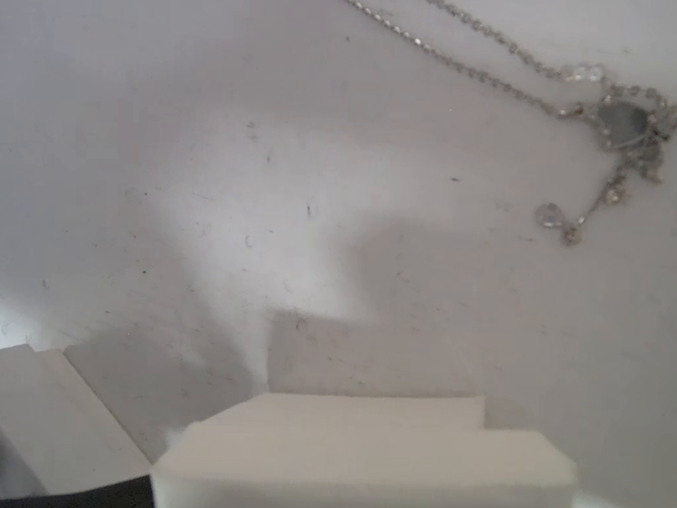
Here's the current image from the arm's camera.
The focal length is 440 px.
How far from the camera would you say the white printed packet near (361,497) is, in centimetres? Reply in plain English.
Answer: The white printed packet near (361,497) lies at roughly 6.8 cm from the camera.
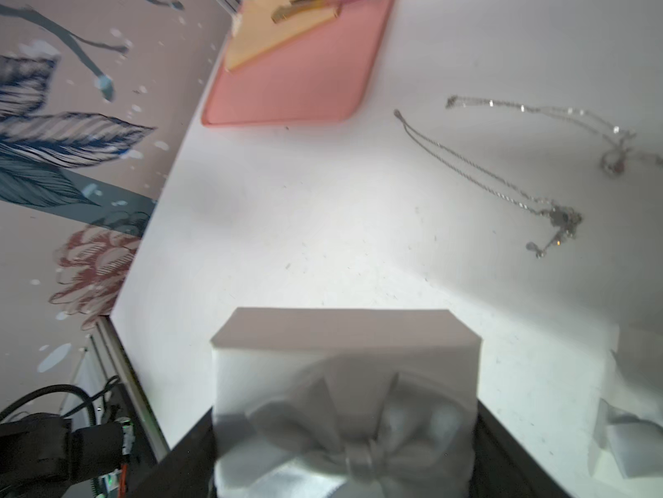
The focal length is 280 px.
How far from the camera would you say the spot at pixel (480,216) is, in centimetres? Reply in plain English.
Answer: The spot at pixel (480,216) lies at roughly 22.2 cm from the camera.
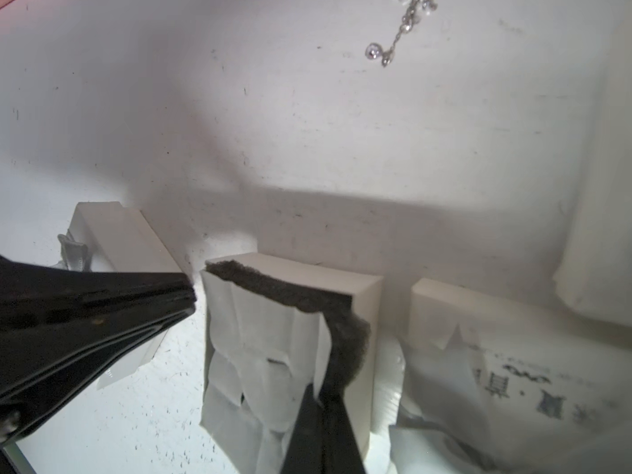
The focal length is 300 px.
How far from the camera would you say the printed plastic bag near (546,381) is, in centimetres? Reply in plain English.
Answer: The printed plastic bag near (546,381) lies at roughly 8.4 cm from the camera.
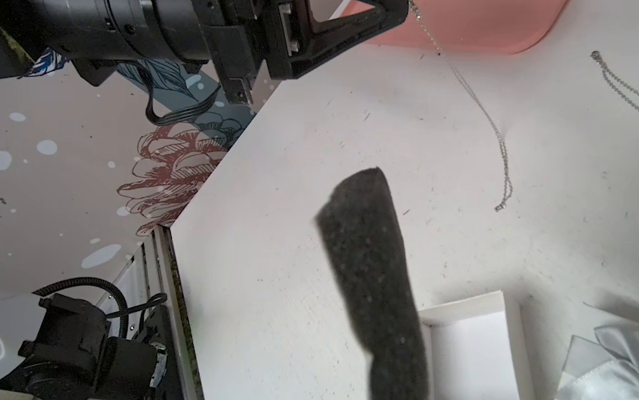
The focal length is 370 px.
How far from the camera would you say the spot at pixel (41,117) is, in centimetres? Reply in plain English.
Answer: The spot at pixel (41,117) lies at roughly 64.7 cm from the camera.
